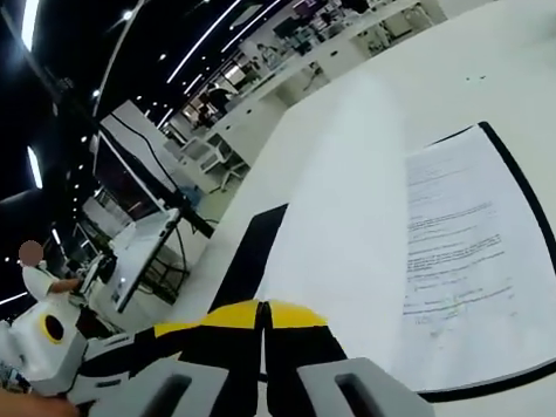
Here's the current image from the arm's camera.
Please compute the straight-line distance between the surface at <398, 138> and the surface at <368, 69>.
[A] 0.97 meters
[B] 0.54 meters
B
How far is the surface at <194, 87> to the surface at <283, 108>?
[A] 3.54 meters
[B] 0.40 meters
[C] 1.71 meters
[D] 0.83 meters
A
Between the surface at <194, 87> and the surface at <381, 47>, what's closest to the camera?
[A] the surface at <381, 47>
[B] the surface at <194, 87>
A
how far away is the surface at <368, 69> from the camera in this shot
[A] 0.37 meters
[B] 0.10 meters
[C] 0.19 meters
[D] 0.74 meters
D
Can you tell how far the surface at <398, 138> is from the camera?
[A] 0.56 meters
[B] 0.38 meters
B
